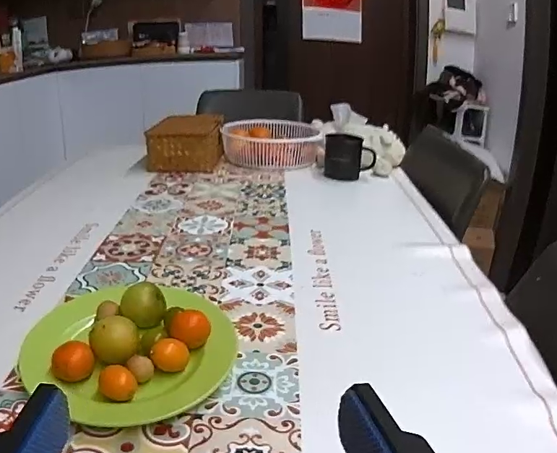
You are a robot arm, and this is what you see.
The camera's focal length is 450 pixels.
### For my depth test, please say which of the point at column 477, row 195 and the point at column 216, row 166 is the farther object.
point at column 216, row 166

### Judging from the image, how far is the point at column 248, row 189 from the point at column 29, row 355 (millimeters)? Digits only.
601

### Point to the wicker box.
column 185, row 141

